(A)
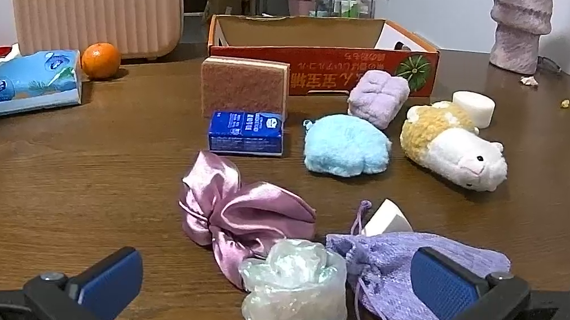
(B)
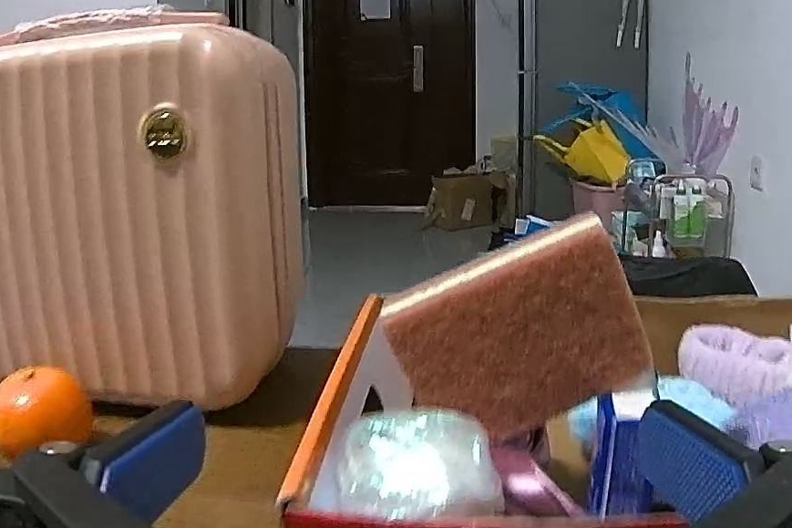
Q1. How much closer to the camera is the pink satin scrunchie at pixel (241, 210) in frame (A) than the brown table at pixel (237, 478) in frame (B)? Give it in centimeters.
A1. 6.7 cm

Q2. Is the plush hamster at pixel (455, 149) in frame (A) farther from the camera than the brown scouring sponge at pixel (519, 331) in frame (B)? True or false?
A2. true

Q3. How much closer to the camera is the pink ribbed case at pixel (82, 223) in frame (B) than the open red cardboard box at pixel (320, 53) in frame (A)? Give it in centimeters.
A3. 18.6 cm

